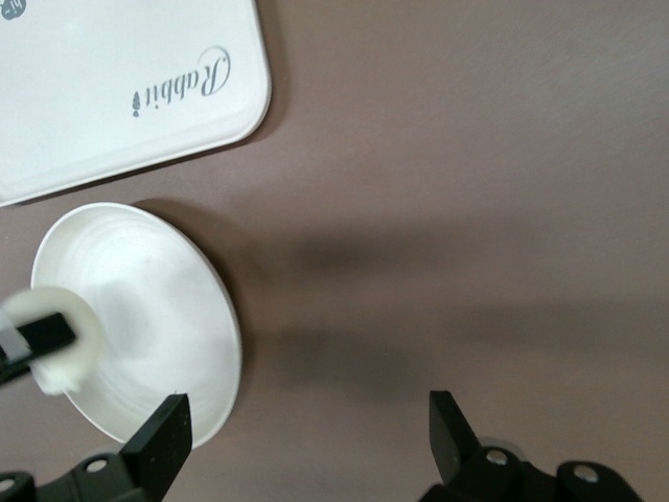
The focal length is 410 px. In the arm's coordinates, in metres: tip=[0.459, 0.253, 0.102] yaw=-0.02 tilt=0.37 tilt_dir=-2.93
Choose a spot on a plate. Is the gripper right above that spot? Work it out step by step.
Plate: pixel (159, 298)
Spot straight below the gripper: (375, 316)
Gap right in the picture ≈ -0.171 m
Gap up in the picture ≈ -0.004 m
Picture right, in the arm's axes = (cos(yaw), sin(yaw)) = (cos(-0.02), sin(-0.02)) = (1.000, -0.020)
Picture up, in the arm's axes = (-sin(yaw), cos(yaw)) = (0.020, 1.000)
Move = gap right × picture right + gap up × picture up = -0.171 × (1.000, -0.020) + (-0.004) × (0.020, 1.000) = (-0.171, -0.001) m
Goal = tip + move = (0.459, 0.253) + (-0.171, -0.001) = (0.288, 0.252) m
Distance to move = √((-0.171)² + (-0.001)²) = 0.171 m
Lined up (within 0.02 m)? 0.171 ≥ 0.02, so no
